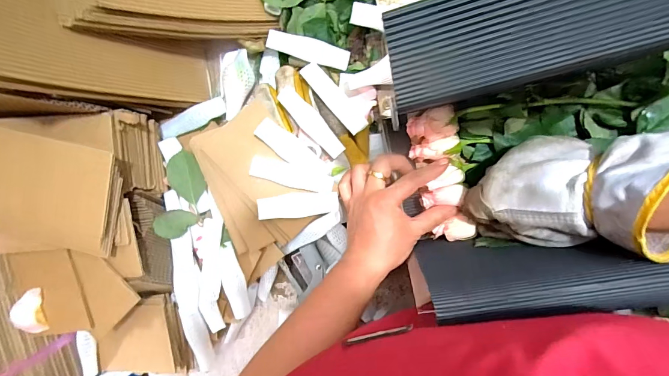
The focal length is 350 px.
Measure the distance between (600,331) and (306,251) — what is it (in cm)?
29.4

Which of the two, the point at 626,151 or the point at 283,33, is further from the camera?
the point at 283,33

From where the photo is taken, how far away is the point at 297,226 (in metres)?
0.394

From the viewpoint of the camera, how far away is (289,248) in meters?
0.408

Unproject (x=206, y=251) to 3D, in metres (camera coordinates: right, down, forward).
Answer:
(-0.147, 0.073, 0.401)

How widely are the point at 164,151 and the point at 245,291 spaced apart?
0.187 meters

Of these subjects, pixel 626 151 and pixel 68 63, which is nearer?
pixel 626 151

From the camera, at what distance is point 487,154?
14.21 inches

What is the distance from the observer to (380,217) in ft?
1.118

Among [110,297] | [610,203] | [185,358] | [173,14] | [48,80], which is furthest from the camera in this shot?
[185,358]

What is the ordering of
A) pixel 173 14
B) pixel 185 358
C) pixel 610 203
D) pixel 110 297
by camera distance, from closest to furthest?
pixel 610 203
pixel 173 14
pixel 110 297
pixel 185 358

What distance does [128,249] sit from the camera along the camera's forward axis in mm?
351

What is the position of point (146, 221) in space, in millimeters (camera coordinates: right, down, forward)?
(-209, 37, 387)

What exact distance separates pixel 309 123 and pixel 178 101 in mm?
152

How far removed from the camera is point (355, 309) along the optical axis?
0.331m

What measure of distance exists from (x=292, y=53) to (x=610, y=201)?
31.7 cm

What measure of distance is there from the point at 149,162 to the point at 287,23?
0.216 m

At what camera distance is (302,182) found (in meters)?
0.392

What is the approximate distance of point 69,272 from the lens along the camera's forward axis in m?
0.372

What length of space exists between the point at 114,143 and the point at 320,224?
22.2 centimetres

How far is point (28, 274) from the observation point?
381 millimetres

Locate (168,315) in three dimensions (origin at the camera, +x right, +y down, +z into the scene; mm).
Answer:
(-194, 148, 408)

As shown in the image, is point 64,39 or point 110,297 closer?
point 64,39
